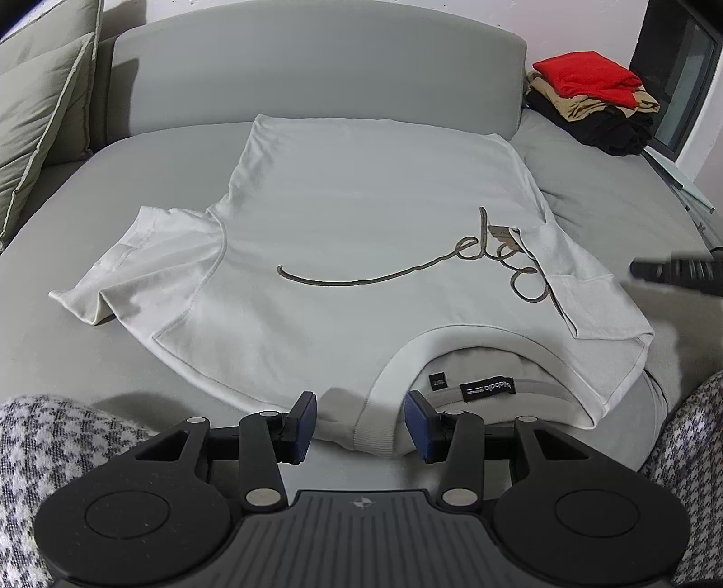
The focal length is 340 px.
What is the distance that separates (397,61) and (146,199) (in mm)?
468

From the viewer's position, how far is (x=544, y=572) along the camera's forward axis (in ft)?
0.12

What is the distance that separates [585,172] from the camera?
405mm

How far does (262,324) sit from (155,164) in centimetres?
38.2

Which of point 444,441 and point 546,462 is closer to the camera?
point 546,462

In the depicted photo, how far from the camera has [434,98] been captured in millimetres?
502

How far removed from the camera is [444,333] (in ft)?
0.72

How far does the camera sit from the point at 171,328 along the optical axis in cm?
19.4

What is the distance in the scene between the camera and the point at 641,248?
308 millimetres

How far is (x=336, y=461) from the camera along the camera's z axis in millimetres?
165

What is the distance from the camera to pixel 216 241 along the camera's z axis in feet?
0.89

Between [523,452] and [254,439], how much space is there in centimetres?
7.0

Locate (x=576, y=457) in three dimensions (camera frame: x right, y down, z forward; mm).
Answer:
(55, 36, 69)

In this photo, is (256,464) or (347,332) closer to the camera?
(256,464)

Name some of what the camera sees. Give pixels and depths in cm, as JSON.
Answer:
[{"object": "white T-shirt", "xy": [362, 226], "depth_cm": 30.7}, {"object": "grey sofa", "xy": [316, 73], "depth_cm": 47.2}]

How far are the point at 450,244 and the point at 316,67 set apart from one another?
43.9 centimetres

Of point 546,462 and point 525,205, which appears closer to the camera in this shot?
point 546,462

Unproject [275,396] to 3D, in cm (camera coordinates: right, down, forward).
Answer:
(-5.0, 4.4, 17.8)
